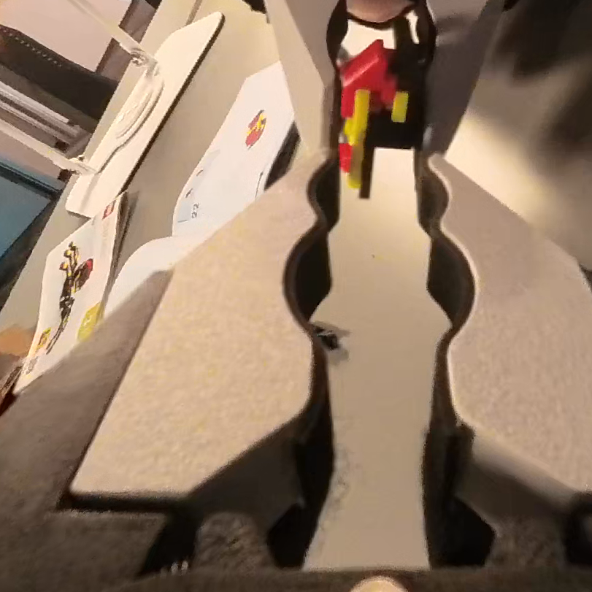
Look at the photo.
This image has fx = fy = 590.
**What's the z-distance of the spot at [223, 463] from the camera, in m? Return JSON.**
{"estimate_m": 0.071}

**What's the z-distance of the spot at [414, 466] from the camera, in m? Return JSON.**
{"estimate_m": 0.178}

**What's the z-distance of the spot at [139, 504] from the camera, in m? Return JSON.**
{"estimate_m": 0.070}

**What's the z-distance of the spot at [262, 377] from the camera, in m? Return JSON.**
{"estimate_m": 0.080}

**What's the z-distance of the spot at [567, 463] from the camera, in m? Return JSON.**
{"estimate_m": 0.066}

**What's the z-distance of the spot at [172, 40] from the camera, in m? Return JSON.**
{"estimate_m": 0.638}

